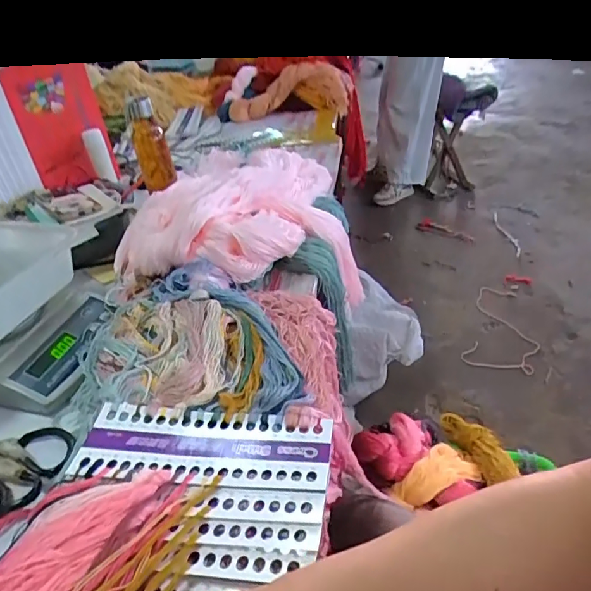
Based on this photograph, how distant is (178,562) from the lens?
37.7cm

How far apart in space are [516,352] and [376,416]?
48.9 centimetres

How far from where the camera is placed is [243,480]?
42.3cm

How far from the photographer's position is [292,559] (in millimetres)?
368

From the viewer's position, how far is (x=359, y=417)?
4.277 feet

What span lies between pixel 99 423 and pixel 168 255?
0.901ft

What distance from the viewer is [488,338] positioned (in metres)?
1.52

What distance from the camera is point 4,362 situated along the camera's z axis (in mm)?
600

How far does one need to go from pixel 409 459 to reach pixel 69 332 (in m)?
0.65

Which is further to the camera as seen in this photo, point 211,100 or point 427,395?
point 211,100

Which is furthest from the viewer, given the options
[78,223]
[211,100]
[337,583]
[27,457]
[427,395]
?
[211,100]

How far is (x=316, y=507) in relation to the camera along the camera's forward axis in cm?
39.7

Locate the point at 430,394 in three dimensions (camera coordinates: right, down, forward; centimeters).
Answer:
(37.9, 27.8, 134.8)

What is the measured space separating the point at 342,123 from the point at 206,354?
3.997 feet

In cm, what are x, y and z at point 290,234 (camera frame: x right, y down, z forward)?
(-0.8, -9.2, 72.3)

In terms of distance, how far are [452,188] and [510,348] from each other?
3.418 feet

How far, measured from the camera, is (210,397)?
0.50m

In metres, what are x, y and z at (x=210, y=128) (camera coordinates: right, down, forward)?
(-0.257, -0.505, 1.451)

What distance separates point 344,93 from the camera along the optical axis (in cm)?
144.1

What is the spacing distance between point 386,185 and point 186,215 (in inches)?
70.42

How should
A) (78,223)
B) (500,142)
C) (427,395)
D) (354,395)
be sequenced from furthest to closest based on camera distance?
(500,142) → (427,395) → (354,395) → (78,223)

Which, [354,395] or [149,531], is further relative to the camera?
[354,395]

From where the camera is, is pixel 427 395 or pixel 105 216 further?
pixel 427 395
